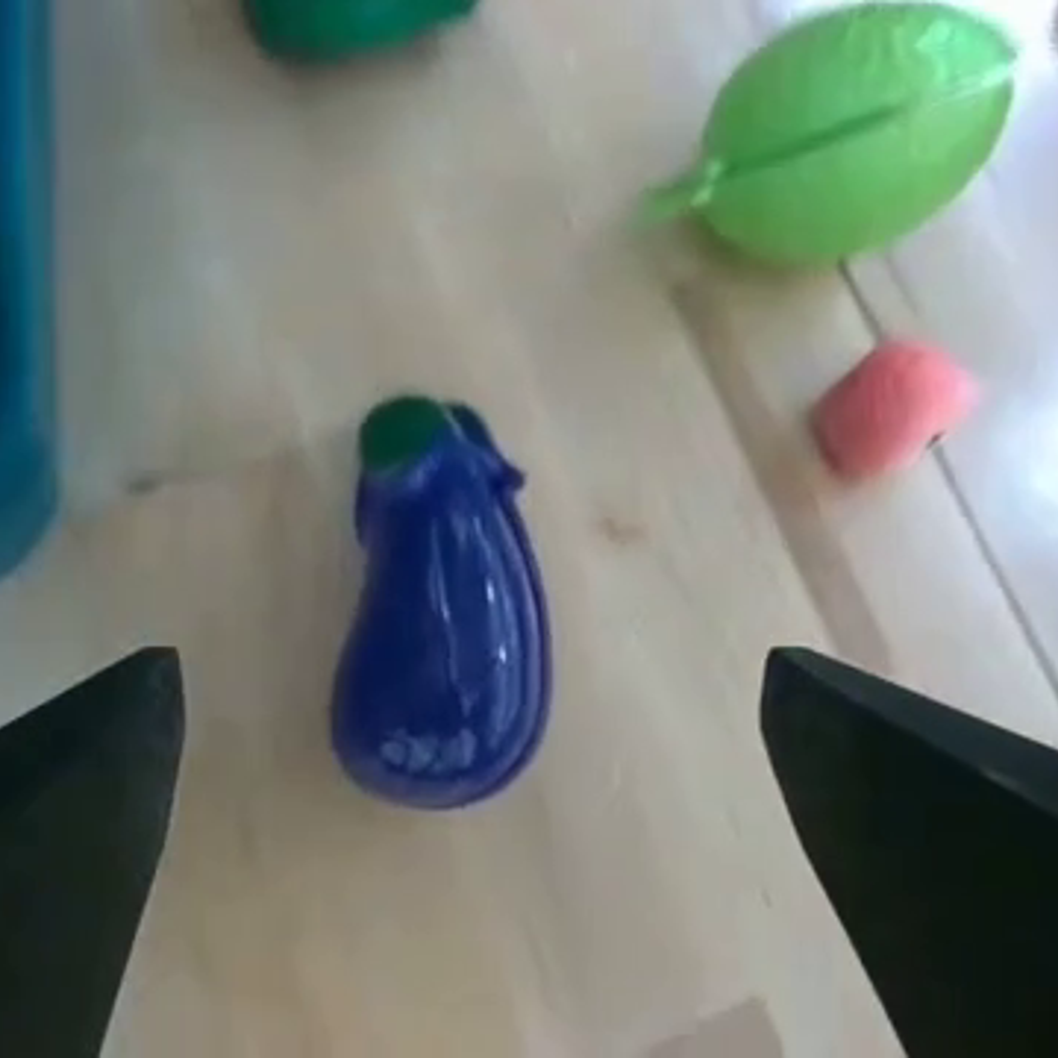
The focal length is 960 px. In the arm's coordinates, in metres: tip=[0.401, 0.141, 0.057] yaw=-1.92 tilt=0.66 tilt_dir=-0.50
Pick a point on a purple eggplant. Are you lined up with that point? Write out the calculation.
Purple eggplant: at (439, 648)
Spot straight below the gripper: (447, 723)
Offset right in the image ~ -0.001 m
Offset up in the image ~ 0.012 m
Image right, in the arm's axes = (cos(yaw), sin(yaw)) = (cos(-1.92), sin(-1.92)) = (-0.342, -0.940)
Image up, in the arm's axes = (-sin(yaw), cos(yaw)) = (0.940, -0.342)
Move = offset right * image right + offset up * image up = -0.001 * (-0.342, -0.940) + 0.012 * (0.940, -0.342) = (0.012, -0.003) m
New position = tip + move = (0.401, 0.141) + (0.012, -0.003) = (0.413, 0.138) m
Length of the move = sqrt(0.012**2 + (-0.003)**2) = 0.012 m
Lined up (within 0.02 m)? 0.012 < 0.02, so yes
